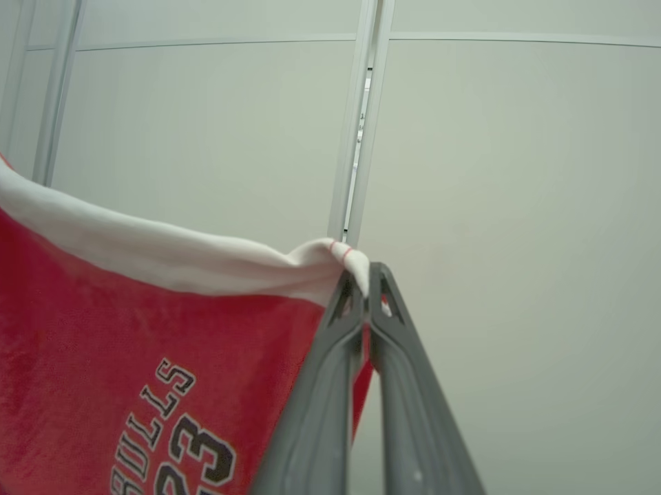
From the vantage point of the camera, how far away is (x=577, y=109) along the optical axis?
0.690 metres

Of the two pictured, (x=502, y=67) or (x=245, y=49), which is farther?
(x=245, y=49)

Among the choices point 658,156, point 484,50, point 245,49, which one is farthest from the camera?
point 245,49

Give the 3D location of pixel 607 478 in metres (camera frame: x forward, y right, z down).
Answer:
(0.628, 0.560, 0.471)

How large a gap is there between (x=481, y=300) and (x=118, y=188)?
104.9cm

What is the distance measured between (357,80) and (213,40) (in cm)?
44.9

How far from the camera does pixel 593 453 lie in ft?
2.101

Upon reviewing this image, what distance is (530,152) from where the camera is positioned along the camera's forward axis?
0.713 metres

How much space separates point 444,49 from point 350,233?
1.616 ft

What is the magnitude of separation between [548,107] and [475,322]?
1.646 feet

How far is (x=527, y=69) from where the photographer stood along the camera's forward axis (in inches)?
28.57

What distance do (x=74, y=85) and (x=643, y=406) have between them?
1.757 metres

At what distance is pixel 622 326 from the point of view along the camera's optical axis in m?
0.640

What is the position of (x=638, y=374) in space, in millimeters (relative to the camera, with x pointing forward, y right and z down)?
(625, 618, 256)

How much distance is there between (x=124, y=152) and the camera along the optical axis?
103.7cm

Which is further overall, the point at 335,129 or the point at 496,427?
the point at 335,129

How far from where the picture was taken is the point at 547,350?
0.680m

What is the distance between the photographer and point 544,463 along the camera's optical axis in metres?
0.667

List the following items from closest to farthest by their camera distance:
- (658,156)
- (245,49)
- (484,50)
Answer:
(658,156)
(484,50)
(245,49)

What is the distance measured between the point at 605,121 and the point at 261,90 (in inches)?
32.36

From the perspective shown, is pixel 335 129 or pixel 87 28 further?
pixel 87 28

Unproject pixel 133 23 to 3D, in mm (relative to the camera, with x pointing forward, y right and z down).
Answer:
(1045, -601, -686)

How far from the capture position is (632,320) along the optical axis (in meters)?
0.635
